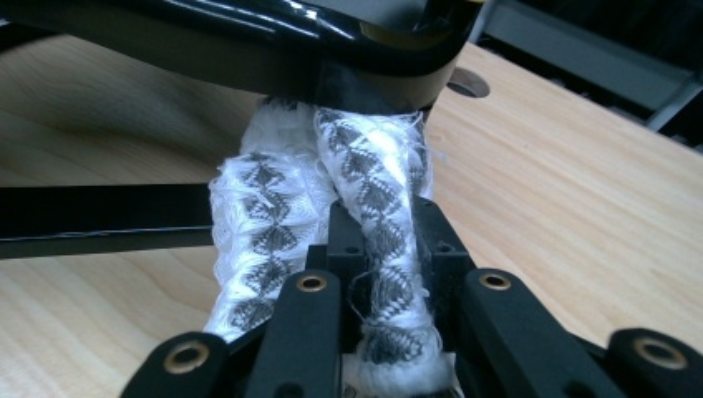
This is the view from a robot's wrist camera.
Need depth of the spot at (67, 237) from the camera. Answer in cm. Approximately 15.0 centimetres.
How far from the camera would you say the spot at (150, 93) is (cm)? Its depth is about 22.7 centimetres.
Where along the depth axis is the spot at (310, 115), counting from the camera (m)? Its depth is about 0.099 metres.
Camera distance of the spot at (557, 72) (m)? It's 1.477 metres away.
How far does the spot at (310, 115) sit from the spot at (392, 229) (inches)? About 1.6 inches.
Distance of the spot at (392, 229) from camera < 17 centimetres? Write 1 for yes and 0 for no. 1
